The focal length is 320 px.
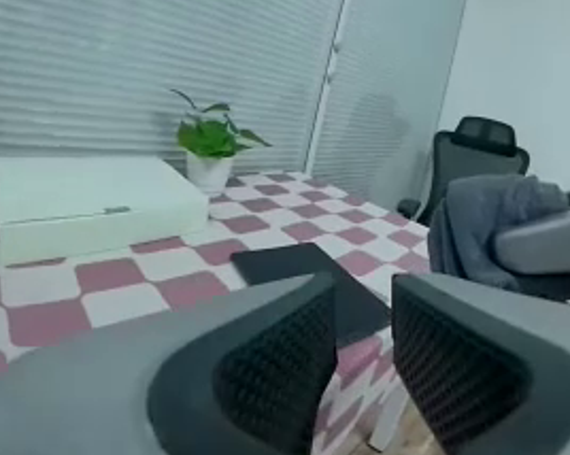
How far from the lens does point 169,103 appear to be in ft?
2.35

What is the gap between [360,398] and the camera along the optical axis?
1.330 feet

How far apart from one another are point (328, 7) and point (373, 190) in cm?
89.1

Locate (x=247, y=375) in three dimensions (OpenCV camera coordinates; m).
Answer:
(-0.010, 0.038, 0.087)

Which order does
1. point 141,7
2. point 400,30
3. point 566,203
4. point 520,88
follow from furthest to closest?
point 520,88, point 400,30, point 141,7, point 566,203

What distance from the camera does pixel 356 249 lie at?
0.62 m

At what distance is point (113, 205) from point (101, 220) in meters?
0.04

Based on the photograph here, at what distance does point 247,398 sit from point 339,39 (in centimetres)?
108.2

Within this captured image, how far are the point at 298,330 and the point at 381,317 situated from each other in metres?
0.35

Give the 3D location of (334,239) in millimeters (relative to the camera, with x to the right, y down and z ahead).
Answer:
(97, 25, 648)

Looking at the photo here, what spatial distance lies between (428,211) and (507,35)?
3.946 ft

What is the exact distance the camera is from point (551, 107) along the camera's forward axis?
132.7cm

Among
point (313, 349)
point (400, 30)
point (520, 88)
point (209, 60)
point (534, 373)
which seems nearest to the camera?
point (534, 373)

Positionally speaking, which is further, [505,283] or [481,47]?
[481,47]

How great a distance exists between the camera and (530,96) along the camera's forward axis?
4.541 feet

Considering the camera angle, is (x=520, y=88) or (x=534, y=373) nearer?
(x=534, y=373)

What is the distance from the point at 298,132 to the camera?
1.02 metres

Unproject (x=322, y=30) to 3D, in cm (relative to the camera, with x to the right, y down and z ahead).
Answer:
(9.6, -61.7, 88.4)

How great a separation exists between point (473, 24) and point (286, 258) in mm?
1930

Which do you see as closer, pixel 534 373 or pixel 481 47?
pixel 534 373

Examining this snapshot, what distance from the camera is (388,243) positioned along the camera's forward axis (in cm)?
65.9

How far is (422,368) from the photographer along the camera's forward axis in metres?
0.10

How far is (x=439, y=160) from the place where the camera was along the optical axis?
1.57 meters
